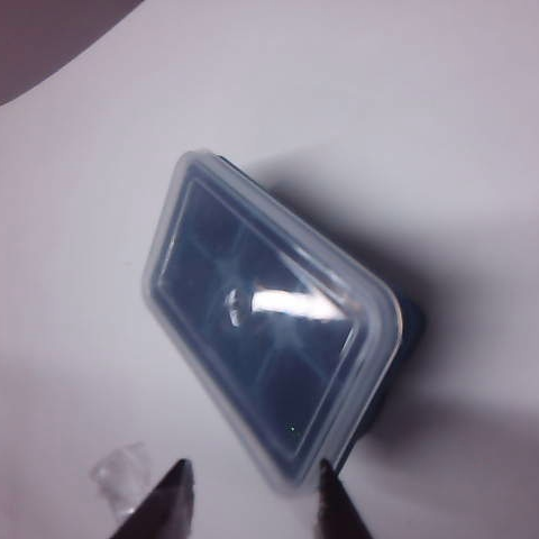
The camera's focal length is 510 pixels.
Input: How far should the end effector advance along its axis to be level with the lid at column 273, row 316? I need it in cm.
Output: The approach-axis offset between the TCP and the lid at column 273, row 316 is 7.1 centimetres.
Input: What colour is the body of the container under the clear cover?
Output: Dark blue
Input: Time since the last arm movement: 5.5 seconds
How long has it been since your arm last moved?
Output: 5.5 seconds
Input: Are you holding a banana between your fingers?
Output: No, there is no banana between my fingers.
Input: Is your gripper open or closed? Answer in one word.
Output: Open
